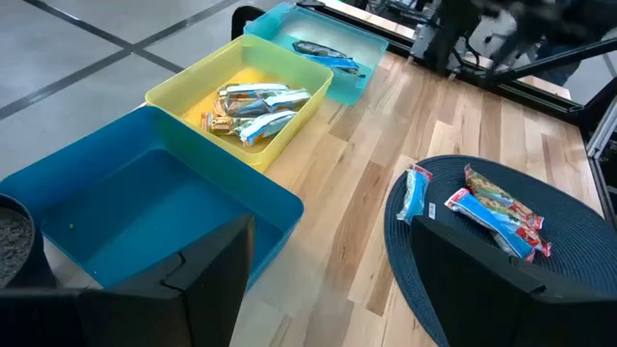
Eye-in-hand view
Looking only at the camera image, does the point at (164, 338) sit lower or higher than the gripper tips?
The point at (164, 338) is lower in the camera image.
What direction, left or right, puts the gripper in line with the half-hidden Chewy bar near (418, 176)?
The half-hidden Chewy bar near (418, 176) is positioned to the gripper's right.
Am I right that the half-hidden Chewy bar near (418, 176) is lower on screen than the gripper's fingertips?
No.
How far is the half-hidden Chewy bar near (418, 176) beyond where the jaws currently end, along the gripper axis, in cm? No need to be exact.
The half-hidden Chewy bar near (418, 176) lies ahead of the gripper tips, along the gripper axis, by 35 cm.
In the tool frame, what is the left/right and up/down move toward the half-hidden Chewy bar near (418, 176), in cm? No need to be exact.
The in-plane displacement from the gripper axis to the half-hidden Chewy bar near (418, 176) amounts to 16 cm to the right and 11 cm down.
